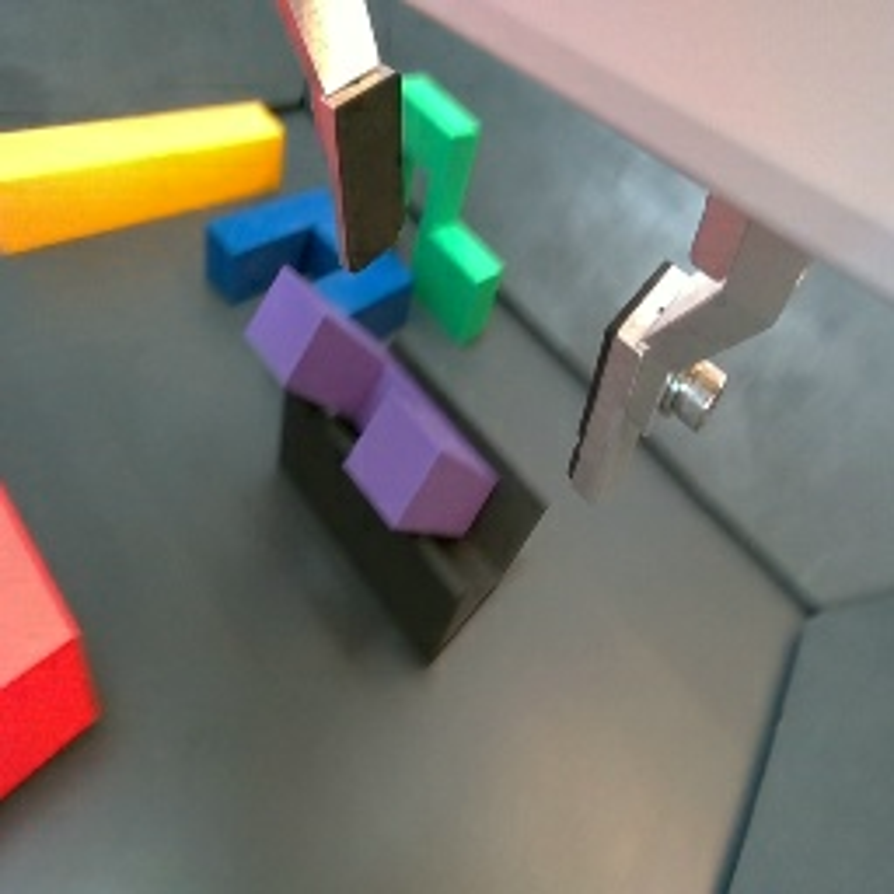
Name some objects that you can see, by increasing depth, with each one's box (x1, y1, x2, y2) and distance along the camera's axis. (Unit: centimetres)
red block: [691, 196, 747, 279]; 9.4 cm
red block: [0, 489, 98, 800]; 17.9 cm
purple block: [346, 367, 496, 538]; 21.2 cm
purple block: [244, 269, 391, 423]; 23.6 cm
black rectangular holder: [279, 370, 545, 664]; 24.3 cm
yellow block: [0, 101, 283, 251]; 33.0 cm
blue block: [206, 189, 339, 304]; 34.6 cm
blue block: [314, 251, 412, 339]; 36.1 cm
green block: [402, 73, 482, 227]; 36.4 cm
green block: [412, 220, 503, 342]; 39.2 cm

